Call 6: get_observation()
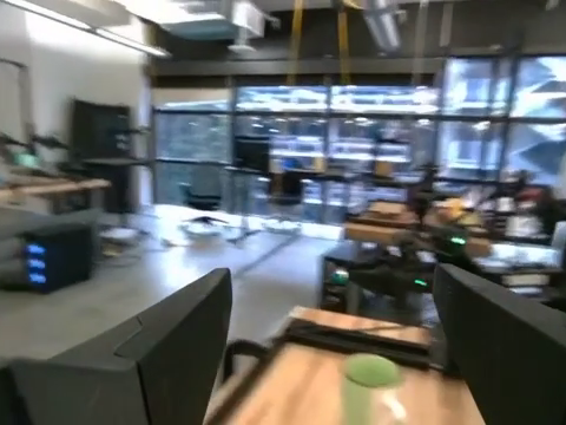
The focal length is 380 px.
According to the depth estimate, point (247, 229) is 15.1 ft from the camera.
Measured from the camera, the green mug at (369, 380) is 1.8 ft away.
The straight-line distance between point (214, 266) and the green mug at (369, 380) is 10.0 ft.
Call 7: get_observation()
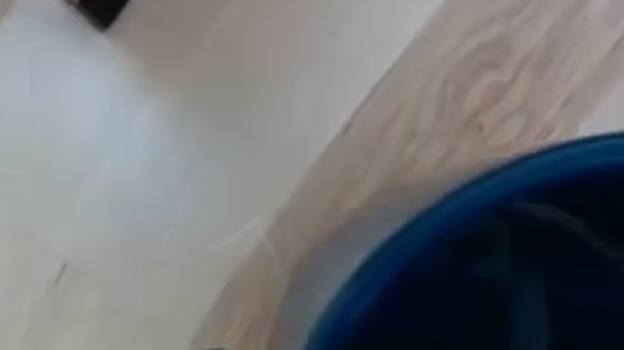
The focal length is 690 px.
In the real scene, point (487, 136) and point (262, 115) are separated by 0.2 ft, point to point.
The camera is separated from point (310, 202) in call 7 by 0.6 ft.
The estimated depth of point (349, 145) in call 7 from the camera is 0.6 ft.
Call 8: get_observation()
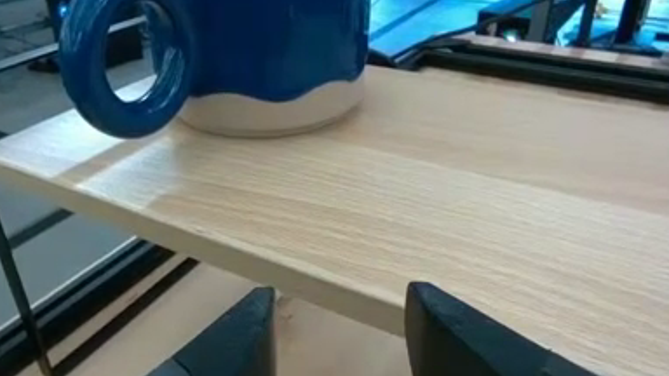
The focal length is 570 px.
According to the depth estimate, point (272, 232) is 0.7 ft from the camera.
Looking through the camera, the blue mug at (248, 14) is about 0.7 ft away.
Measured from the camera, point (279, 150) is 0.8 ft away.
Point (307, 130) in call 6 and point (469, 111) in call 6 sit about 5.9 ft from each other.
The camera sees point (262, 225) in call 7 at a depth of 0.6 ft.
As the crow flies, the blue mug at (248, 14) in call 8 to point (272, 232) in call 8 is 0.3 ft.
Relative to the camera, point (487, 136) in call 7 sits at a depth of 0.6 ft.
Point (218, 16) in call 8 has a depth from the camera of 0.7 ft.
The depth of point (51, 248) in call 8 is 5.7 ft.
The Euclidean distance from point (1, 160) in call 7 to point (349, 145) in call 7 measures 0.3 ft.
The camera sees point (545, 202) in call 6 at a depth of 6.3 ft.
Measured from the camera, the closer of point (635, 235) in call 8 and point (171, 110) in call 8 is point (635, 235) in call 8.
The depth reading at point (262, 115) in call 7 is 0.6 ft.
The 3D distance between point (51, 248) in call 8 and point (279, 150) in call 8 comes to 5.7 ft.
